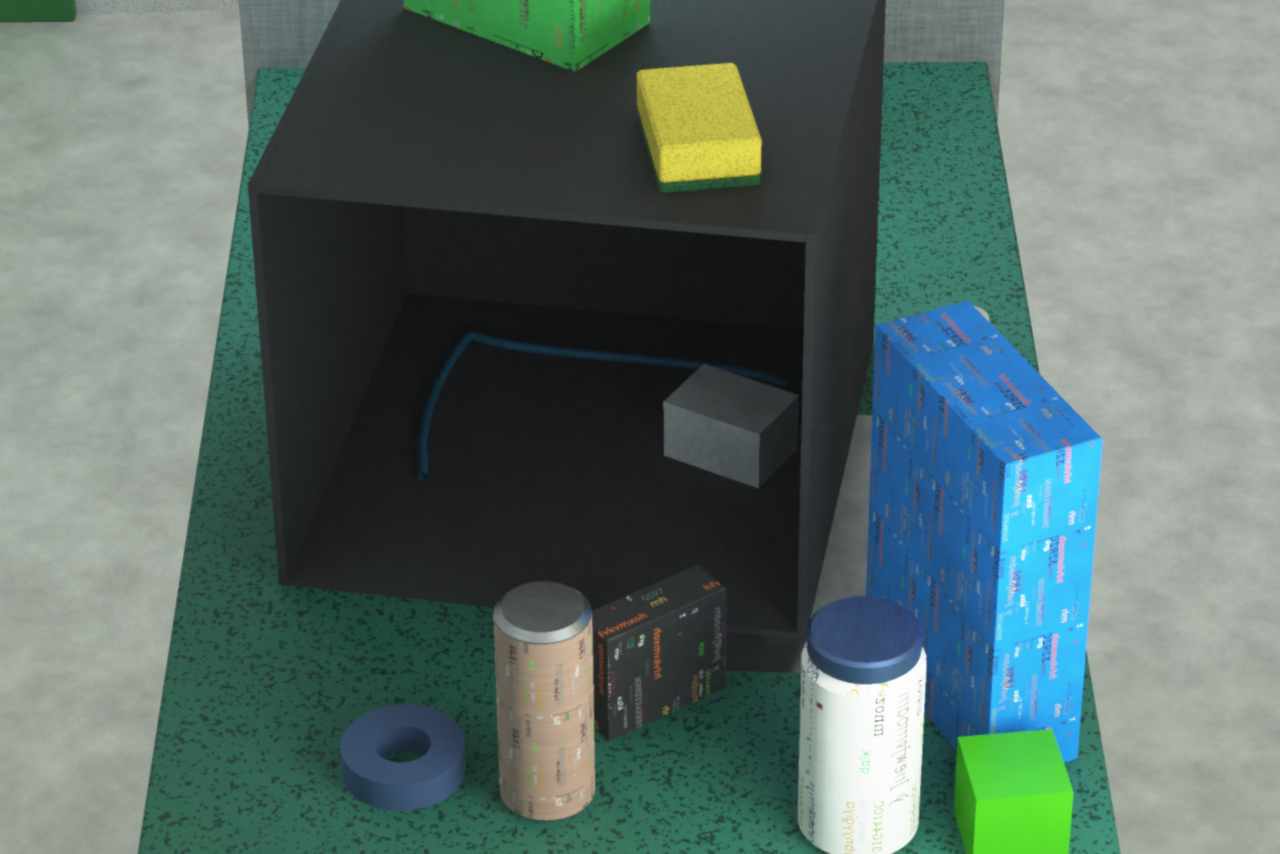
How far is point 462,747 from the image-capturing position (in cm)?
209.2

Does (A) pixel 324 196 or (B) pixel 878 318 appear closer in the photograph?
(A) pixel 324 196

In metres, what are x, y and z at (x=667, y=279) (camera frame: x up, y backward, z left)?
(0.097, -2.454, -0.018)

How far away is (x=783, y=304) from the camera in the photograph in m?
2.449

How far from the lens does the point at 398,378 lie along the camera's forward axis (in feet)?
7.924

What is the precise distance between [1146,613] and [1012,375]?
1.664 m

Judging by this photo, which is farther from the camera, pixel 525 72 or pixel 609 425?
pixel 609 425

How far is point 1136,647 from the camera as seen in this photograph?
142.08 inches

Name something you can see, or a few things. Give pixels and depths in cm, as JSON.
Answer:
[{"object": "sponge", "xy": [698, 128], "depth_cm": 207.1}]

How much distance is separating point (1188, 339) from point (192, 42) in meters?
1.328

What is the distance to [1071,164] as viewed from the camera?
434.6cm

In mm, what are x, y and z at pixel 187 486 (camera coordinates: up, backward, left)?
(-61, -3835, 466)

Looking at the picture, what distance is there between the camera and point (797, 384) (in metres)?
2.407

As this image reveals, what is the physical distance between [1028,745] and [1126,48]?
263.8 cm

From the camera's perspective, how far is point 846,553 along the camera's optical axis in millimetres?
2267

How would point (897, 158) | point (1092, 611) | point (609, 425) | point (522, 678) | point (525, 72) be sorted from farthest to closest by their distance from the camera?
point (1092, 611) > point (897, 158) > point (609, 425) > point (525, 72) > point (522, 678)

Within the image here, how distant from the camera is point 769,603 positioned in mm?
2219

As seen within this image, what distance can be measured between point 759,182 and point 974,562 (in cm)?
24.5
